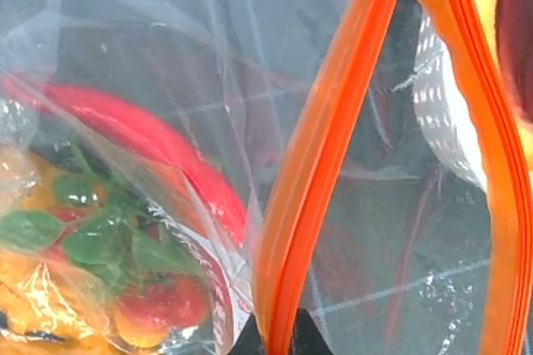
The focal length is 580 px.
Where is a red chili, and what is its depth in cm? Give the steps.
Position in the image: (123, 121)
Opposite edges: (48, 83), (245, 211)
Size in the image = sqrt((245 - 48)**2 + (211 - 83)**2) = 235 px
True size ~ 10.1 cm
Depth = focal length * true size / size in the image = 580 * 10.1 / 235 = 24.9 cm
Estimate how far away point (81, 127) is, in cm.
24.6
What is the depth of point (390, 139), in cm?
28.4
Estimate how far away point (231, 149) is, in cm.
26.1
